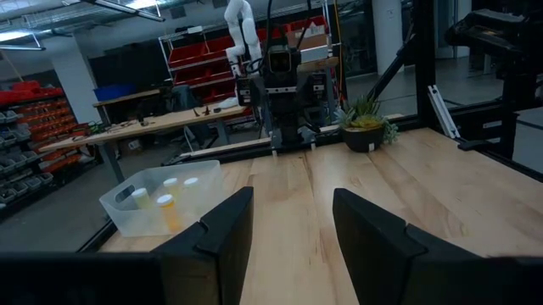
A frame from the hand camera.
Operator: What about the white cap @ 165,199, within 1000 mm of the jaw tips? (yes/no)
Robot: Yes
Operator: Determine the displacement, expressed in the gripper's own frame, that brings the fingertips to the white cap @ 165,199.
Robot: 195 mm left / 173 mm down / 313 mm forward
